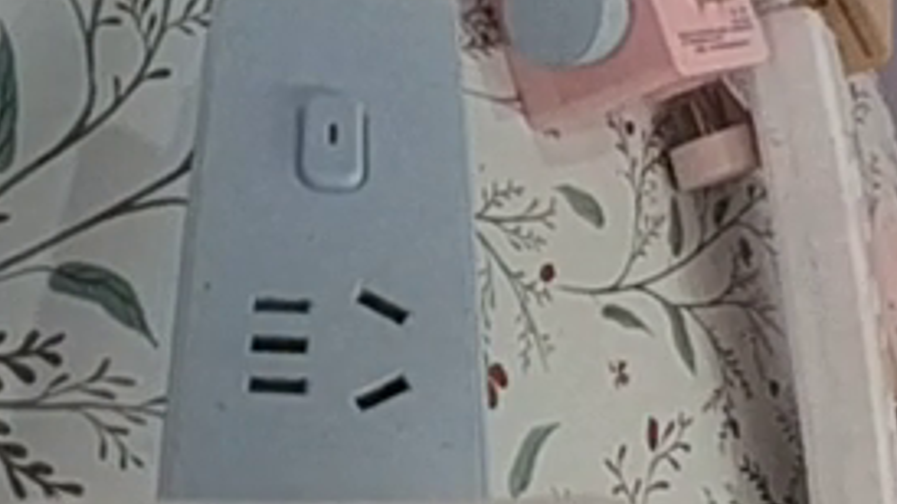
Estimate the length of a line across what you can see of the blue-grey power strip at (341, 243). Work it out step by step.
Actual span ≈ 4.2 cm
Edges: (188, 243), (473, 243)
Span in the image = 473 − 188 = 285 px
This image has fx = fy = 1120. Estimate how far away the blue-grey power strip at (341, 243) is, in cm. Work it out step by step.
Distance from the camera = focal length × actual span ÷ span in the image = 1120 × 4.2 ÷ 285 = 16.5 cm
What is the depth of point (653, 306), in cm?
36.7
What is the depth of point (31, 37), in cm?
22.7
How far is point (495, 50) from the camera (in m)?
0.34
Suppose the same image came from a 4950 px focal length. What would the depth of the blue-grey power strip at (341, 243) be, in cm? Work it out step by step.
Distance from the camera = focal length × actual span ÷ span in the image = 4950 × 4.2 ÷ 285 = 72.9 cm
